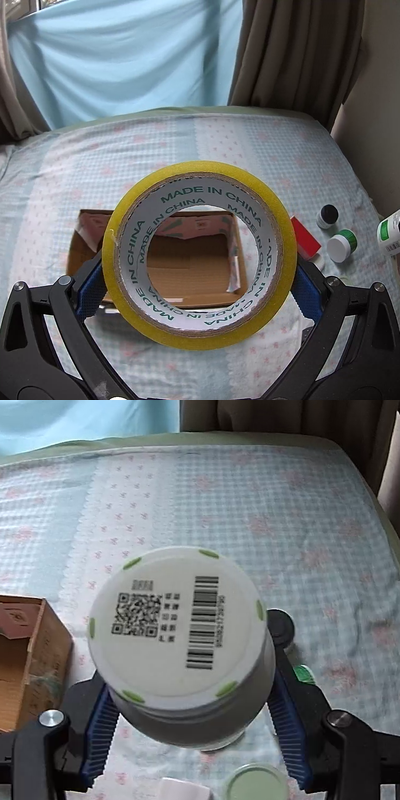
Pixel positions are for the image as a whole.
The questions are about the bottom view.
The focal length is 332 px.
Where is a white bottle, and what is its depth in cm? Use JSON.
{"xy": [179, 628], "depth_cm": 7.9}
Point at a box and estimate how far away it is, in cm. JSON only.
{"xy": [41, 649], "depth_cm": 33.6}
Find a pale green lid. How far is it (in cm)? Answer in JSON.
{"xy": [256, 792], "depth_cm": 28.1}
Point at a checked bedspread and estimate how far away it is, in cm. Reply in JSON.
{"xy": [300, 536], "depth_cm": 49.2}
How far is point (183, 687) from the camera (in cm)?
7.2
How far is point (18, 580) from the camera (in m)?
0.490
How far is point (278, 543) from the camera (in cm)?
48.6
